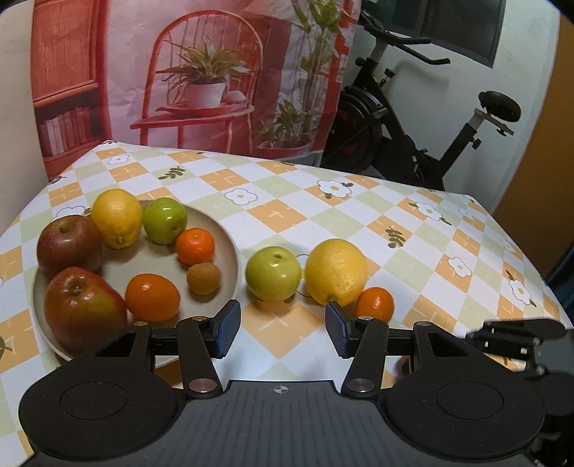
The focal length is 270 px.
Query: The green apple @ [273, 269] needs to end up where the lemon @ [335, 268] is; how far left/right, up/down and forward/back should it go by the camera's axes?
a) 5.0 centimetres left, 0.1 centimetres up and 0.1 centimetres back
b) 5.0 centimetres right, 0.1 centimetres up and 0.1 centimetres back
Result: b
Query: Is the lemon found to the left or right of the small orange mandarin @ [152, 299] in this wrist-cam image?
a) right
b) left
Result: a
Query: To get to the beige plate @ [144, 257], must the lemon move right or left in the picture?
a) right
b) left
Result: b
